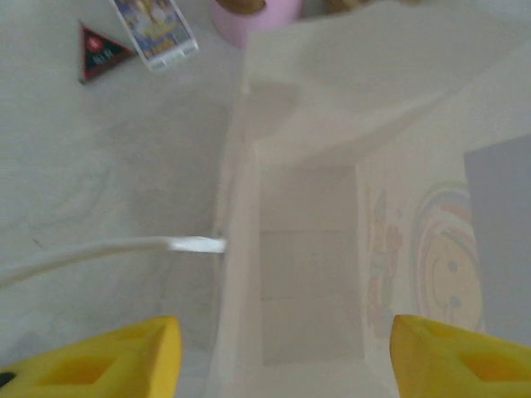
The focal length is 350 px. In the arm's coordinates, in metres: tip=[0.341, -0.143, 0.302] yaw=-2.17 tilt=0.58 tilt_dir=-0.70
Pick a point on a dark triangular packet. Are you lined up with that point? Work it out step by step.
Dark triangular packet: at (101, 52)
Going straight down, the gripper lands at: (267, 266)
Offset right in the image ≈ -0.175 m
Offset up in the image ≈ 0.230 m
Image right, in the arm's axes = (cos(yaw), sin(yaw)) = (cos(-2.17), sin(-2.17)) = (-0.564, -0.826)
Image up, in the arm's axes = (-sin(yaw), cos(yaw)) = (0.826, -0.564)
Move = offset right · image right + offset up · image up = -0.175 · (-0.564, -0.826) + 0.230 · (0.826, -0.564) = (0.289, 0.015) m
Goal = tip + move = (0.341, -0.143) + (0.289, 0.015) = (0.630, -0.128) m
Distance to move = √(0.289² + 0.015²) = 0.289 m
Lined up (within 0.02 m)? 0.289 ≥ 0.02, so no
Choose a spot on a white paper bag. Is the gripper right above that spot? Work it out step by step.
White paper bag: at (310, 254)
Going straight down, the gripper lands at: (267, 266)
Offset right in the image ≈ 0.046 m
Offset up in the image ≈ 0.012 m
Image right, in the arm's axes = (cos(yaw), sin(yaw)) = (cos(-2.17), sin(-2.17)) = (-0.564, -0.826)
Image up, in the arm's axes = (-sin(yaw), cos(yaw)) = (0.826, -0.564)
Move = offset right · image right + offset up · image up = 0.046 · (-0.564, -0.826) + 0.012 · (0.826, -0.564) = (-0.016, -0.045) m
Goal = tip + move = (0.341, -0.143) + (-0.016, -0.045) = (0.325, -0.188) m
Distance to move = √((-0.016)² + (-0.045)²) = 0.048 m
Lined up (within 0.02 m)? 0.048 ≥ 0.02, so no
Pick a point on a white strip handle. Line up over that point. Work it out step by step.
White strip handle: at (117, 248)
Going straight down, the gripper lands at: (267, 266)
Offset right in the image ≈ -0.156 m
Offset up in the image ≈ 0.021 m
Image right, in the arm's axes = (cos(yaw), sin(yaw)) = (cos(-2.17), sin(-2.17)) = (-0.564, -0.826)
Image up, in the arm's axes = (-sin(yaw), cos(yaw)) = (0.826, -0.564)
Move = offset right · image right + offset up · image up = -0.156 · (-0.564, -0.826) + 0.021 · (0.826, -0.564) = (0.105, 0.117) m
Goal = tip + move = (0.341, -0.143) + (0.105, 0.117) = (0.446, -0.026) m
Distance to move = √(0.105² + 0.117²) = 0.157 m
Already lined up (within 0.02 m)? 0.157 ≥ 0.02, so no
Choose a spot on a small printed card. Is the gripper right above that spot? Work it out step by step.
Small printed card: at (153, 21)
Going straight down, the gripper lands at: (267, 266)
Offset right in the image ≈ -0.119 m
Offset up in the image ≈ 0.260 m
Image right, in the arm's axes = (cos(yaw), sin(yaw)) = (cos(-2.17), sin(-2.17)) = (-0.564, -0.826)
Image up, in the arm's axes = (-sin(yaw), cos(yaw)) = (0.826, -0.564)
Move = offset right · image right + offset up · image up = -0.119 · (-0.564, -0.826) + 0.260 · (0.826, -0.564) = (0.282, -0.048) m
Goal = tip + move = (0.341, -0.143) + (0.282, -0.048) = (0.623, -0.191) m
Distance to move = √(0.282² + (-0.048)²) = 0.286 m
Lined up (within 0.02 m)? 0.286 ≥ 0.02, so no
